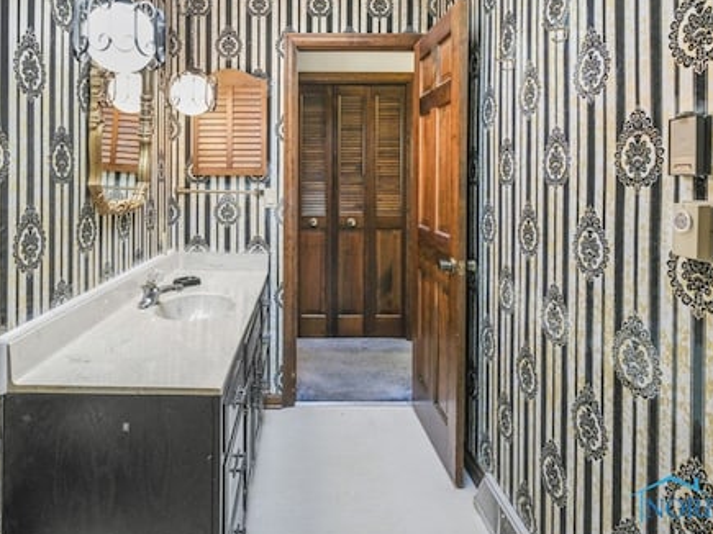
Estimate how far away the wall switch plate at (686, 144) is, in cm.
104.0
